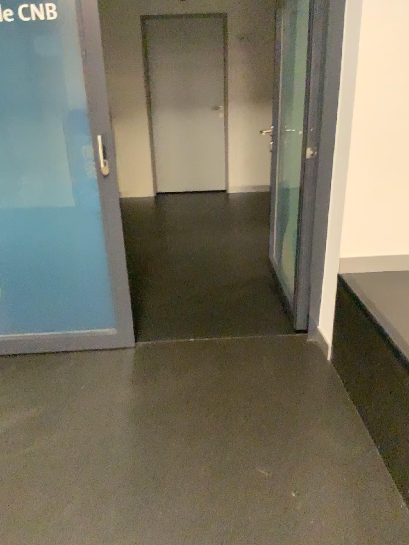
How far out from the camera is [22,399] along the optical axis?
2.18 m

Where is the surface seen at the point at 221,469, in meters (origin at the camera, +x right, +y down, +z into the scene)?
(0.06, 0.74, 1.77)

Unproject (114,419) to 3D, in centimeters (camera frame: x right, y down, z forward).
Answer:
(-39, 64, 203)

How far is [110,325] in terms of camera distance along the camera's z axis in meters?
2.54

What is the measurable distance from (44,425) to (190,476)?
0.70 meters

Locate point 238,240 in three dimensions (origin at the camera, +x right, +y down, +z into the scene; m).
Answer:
(0.31, -0.29, 4.26)

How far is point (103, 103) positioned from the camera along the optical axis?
2040 mm

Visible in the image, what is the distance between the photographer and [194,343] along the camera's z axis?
8.51ft

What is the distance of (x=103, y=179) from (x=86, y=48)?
55 centimetres

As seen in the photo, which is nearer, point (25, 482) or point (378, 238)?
point (25, 482)

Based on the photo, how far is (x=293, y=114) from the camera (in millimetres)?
2906

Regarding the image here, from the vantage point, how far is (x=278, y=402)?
6.91 feet

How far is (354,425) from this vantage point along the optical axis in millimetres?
1950

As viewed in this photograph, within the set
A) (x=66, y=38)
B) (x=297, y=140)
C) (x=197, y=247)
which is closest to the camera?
(x=66, y=38)

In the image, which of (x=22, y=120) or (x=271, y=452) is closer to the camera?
(x=271, y=452)

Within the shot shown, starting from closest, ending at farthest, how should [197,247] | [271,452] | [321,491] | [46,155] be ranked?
[321,491] < [271,452] < [46,155] < [197,247]

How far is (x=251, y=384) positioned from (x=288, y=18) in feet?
7.01

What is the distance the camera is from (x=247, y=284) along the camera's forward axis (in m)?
3.34

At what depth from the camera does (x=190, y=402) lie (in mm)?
2129

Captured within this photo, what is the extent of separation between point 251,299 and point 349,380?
3.59ft

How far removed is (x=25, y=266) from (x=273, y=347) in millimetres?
1382

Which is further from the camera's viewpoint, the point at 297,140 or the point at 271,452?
the point at 297,140

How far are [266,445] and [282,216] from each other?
1.71 meters
